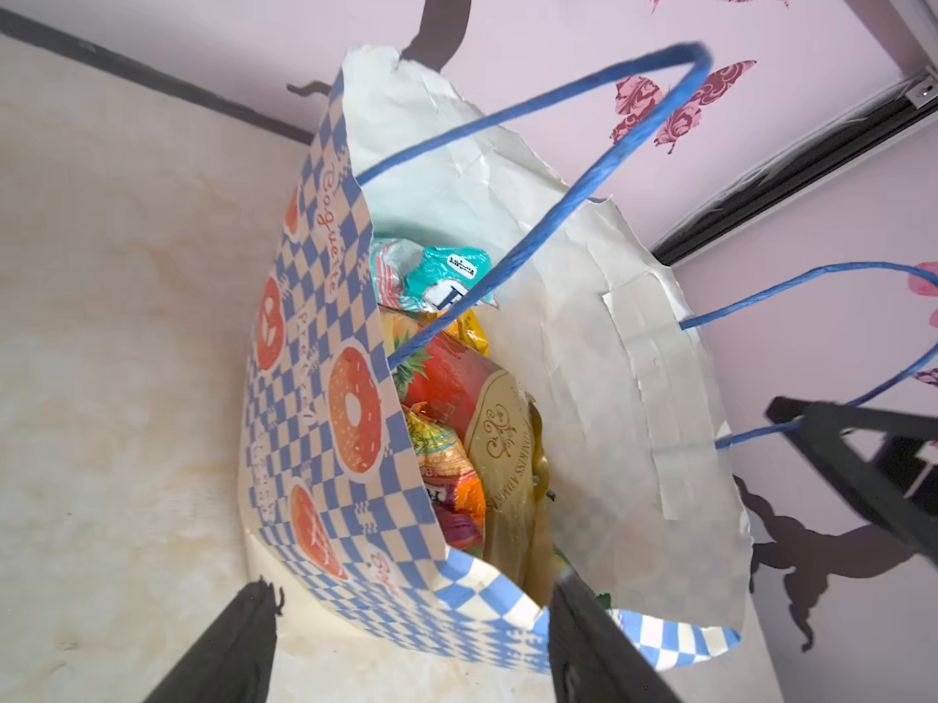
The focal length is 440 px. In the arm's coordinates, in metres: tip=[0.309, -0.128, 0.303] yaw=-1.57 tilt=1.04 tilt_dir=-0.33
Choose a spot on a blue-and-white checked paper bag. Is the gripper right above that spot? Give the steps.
Blue-and-white checked paper bag: pixel (588, 337)
Spot straight below the gripper: (213, 607)
Gap right in the picture ≈ 0.215 m
Gap up in the picture ≈ 0.170 m
Picture right, in the arm's axes = (cos(yaw), sin(yaw)) = (cos(-1.57), sin(-1.57)) = (0.001, -1.000)
Picture up, in the arm's axes = (-sin(yaw), cos(yaw)) = (1.000, 0.001)
Move = gap right × picture right + gap up × picture up = 0.215 × (0.001, -1.000) + 0.170 × (1.000, 0.001) = (0.170, -0.215) m
Target = tip + move = (0.309, -0.128) + (0.170, -0.215) = (0.479, -0.343) m
Length of the move = √(0.170² + (-0.215)²) = 0.274 m
Lined up (within 0.02 m)? 0.274 ≥ 0.02, so no
